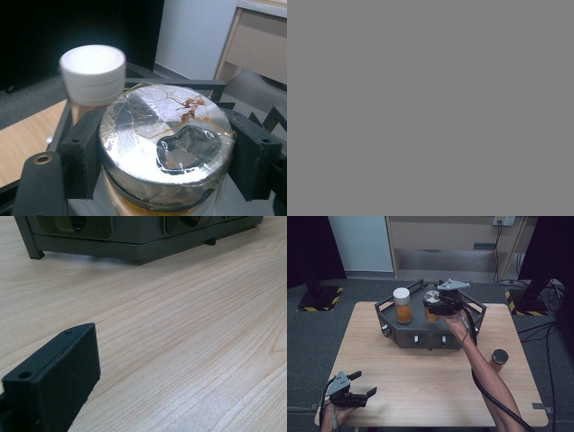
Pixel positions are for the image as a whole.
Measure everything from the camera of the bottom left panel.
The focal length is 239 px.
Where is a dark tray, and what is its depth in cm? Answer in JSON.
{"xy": [134, 219], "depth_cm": 25.8}
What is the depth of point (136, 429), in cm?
14.7
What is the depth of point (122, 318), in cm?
22.4
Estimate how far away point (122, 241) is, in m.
0.28
